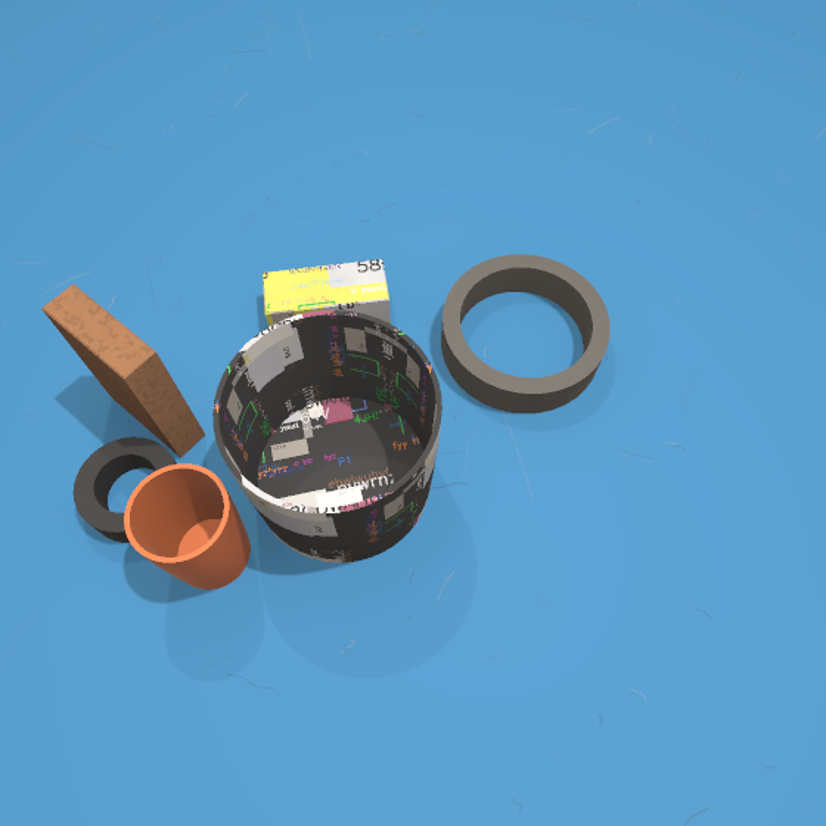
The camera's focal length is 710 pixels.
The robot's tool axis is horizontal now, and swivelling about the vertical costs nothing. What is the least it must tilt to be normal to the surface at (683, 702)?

90 deg

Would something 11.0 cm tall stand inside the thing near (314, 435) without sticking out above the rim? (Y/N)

N

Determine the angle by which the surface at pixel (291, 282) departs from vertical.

90 deg

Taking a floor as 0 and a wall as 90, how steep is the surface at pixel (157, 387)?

90 deg

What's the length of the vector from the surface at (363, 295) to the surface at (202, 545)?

16.4 cm

